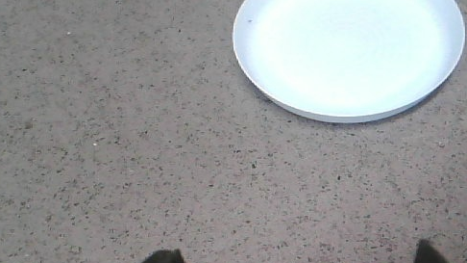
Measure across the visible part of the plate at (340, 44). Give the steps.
True size ≈ 17.9 cm
Edges: (233, 45), (462, 45)
Apparent size = 462 − 233 = 229 px
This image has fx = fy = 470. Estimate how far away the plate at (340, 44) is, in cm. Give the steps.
Distance = focal length × true size / apparent size = 470 × 17.9 / 229 = 36.7 cm
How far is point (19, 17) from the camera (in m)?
0.436
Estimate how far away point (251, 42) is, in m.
0.390
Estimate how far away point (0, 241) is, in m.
0.316
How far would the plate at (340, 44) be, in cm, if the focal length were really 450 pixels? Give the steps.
Distance = focal length × true size / apparent size = 450 × 17.9 / 229 = 35.2 cm
